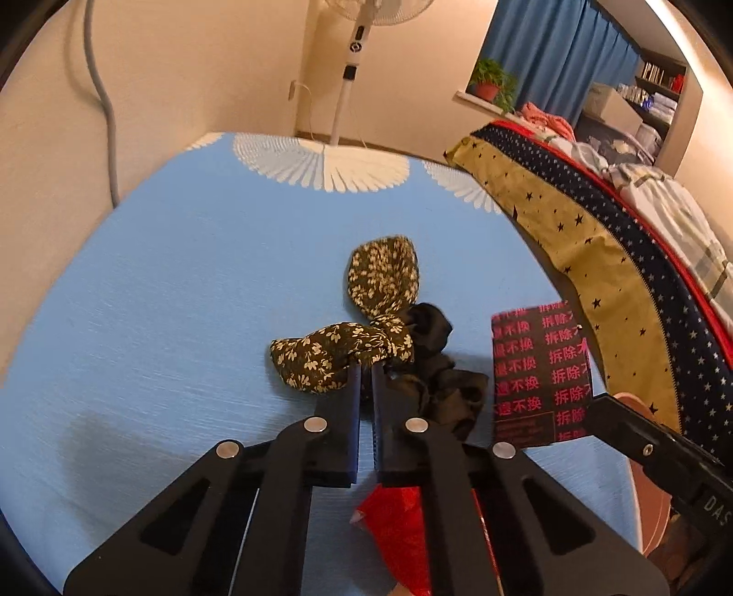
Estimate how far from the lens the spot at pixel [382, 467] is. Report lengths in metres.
0.064m
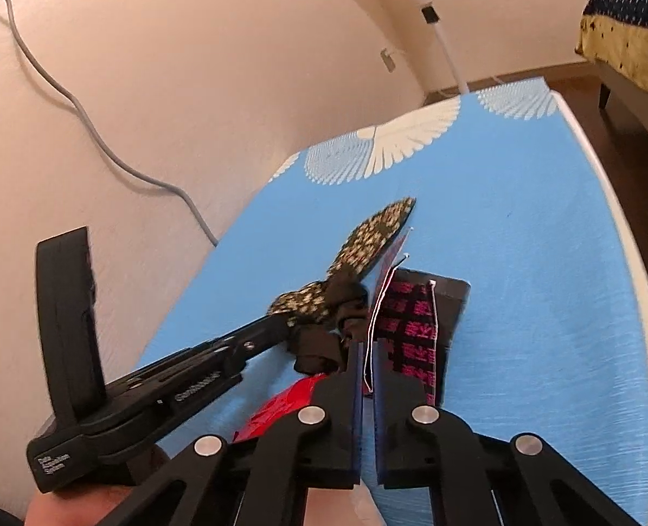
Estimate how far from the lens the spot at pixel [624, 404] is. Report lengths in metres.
0.086m
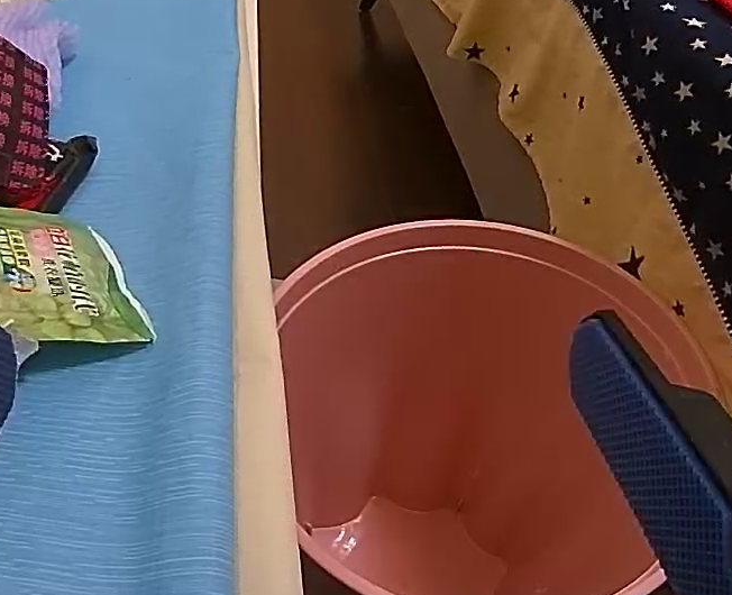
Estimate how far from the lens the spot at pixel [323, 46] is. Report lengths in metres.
1.262m
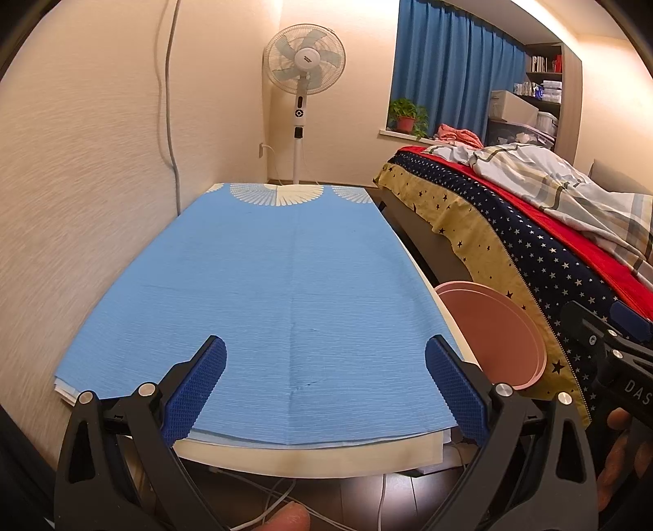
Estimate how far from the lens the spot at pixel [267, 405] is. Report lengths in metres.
0.191m
